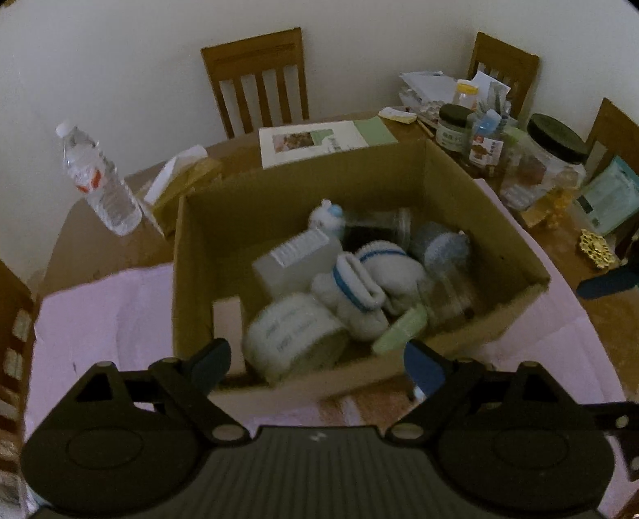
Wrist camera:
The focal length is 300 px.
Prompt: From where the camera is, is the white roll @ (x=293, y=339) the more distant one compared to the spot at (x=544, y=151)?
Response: Nope.

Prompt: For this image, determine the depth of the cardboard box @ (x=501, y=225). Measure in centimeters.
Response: 24.1 cm.

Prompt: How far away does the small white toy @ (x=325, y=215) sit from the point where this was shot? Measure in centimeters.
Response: 33.1 cm.

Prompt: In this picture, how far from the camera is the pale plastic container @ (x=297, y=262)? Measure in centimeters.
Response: 27.7 cm.

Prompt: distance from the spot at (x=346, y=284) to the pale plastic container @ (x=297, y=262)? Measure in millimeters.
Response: 50 mm.

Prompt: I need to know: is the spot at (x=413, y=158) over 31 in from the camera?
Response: Nope.

